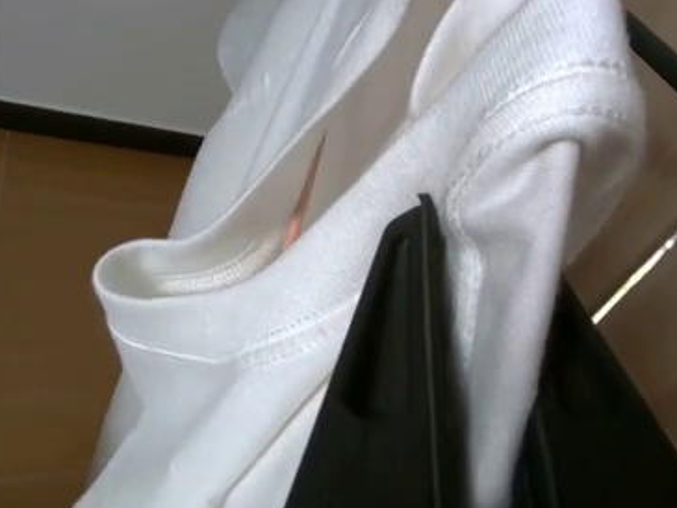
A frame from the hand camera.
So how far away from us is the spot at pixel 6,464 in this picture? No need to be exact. ~1.2 metres
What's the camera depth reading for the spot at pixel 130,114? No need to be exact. ~1.9 metres
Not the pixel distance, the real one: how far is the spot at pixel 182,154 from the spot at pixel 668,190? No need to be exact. ~1.6 metres
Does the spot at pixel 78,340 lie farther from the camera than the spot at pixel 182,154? no
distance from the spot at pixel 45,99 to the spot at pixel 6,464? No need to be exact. ~1.1 metres
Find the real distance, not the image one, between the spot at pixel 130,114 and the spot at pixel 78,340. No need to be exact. ~0.8 metres
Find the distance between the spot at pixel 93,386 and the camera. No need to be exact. ~1.4 metres
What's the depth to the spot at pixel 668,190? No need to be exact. ~0.7 metres
